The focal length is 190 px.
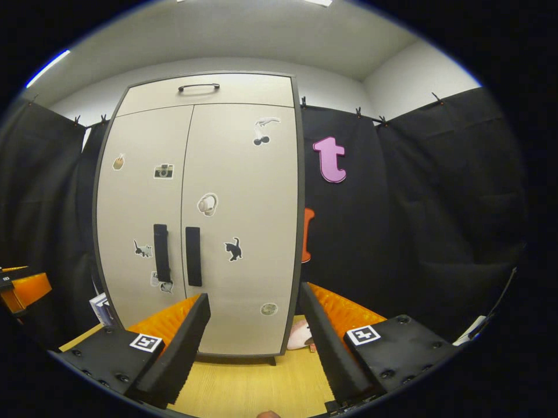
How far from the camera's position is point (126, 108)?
35.1 centimetres

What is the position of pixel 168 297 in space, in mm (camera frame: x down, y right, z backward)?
(277, -291, -385)

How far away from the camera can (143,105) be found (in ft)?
1.185

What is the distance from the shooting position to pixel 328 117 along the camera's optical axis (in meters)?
0.993

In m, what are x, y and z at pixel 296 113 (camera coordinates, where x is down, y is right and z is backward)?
(-0.292, 0.058, -0.443)

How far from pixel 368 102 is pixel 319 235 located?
156.8 cm

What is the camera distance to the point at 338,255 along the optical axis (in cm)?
97.8

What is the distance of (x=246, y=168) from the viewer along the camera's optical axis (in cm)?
41.5

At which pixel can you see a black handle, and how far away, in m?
(216, 86), 0.398 m

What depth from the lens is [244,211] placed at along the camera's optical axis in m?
0.413

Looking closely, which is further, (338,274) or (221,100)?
(338,274)

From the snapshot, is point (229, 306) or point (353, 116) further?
point (353, 116)

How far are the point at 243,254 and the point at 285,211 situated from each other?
5.91 inches

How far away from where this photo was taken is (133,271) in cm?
36.5

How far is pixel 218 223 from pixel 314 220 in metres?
0.657

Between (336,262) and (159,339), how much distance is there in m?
1.035

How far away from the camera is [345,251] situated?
3.212ft

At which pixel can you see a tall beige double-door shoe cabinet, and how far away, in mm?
(238, 191), 411 mm
